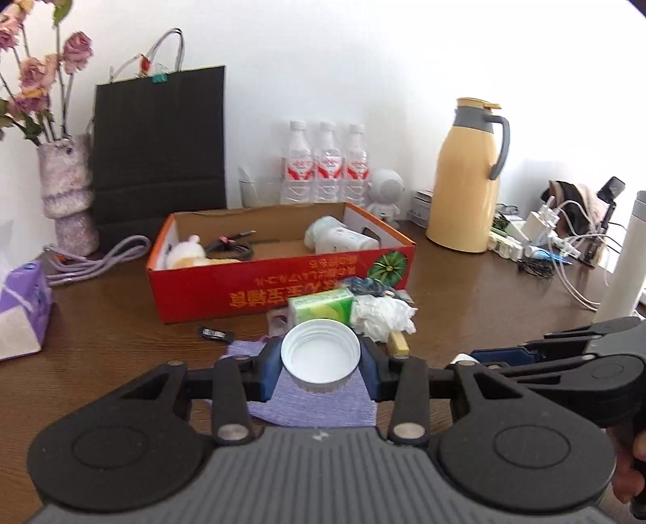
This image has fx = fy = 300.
Q1. From the white lid seen at <320, 355>, how far is point <365, 321>?
1) 29.1 cm
2) 17.7 cm
3) 10.7 cm
A1. 2

Q2. How far off is point <170, 44> from point <174, 99>?
1) 56.3 cm
2) 17.5 cm
3) 31.4 cm
A2. 2

Q3. Verify: point <174, 99> has smaller depth from the camera than the white lid seen at <320, 355>.
1) No
2) Yes
A3. 1

Q4. What distance is point <99, 84> from the camera at?
1) 40.2 cm
2) 10.1 cm
3) 20.1 cm
A4. 1

Q5. Point <79, 229> is less than 100 cm from camera, true?
1) No
2) Yes
A5. 2

